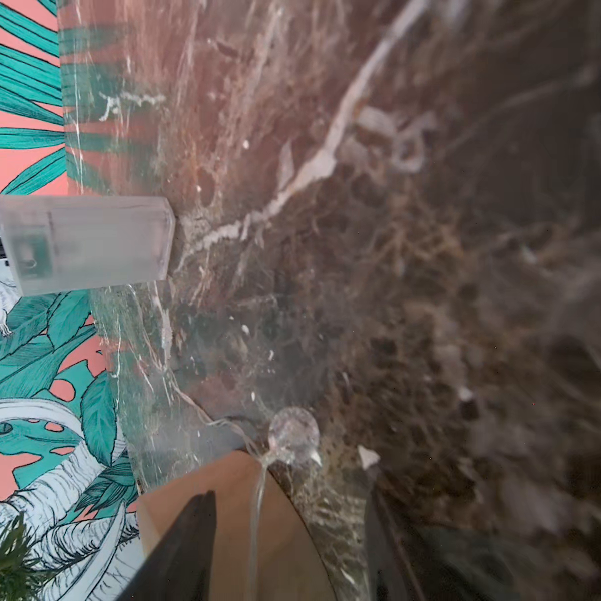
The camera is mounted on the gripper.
**What's the actual width across the translucent box (inches)? Round it.**
Around 2 inches across.

**What's the camera's distance to the translucent box (inches)? Round it.**
Around 7 inches.

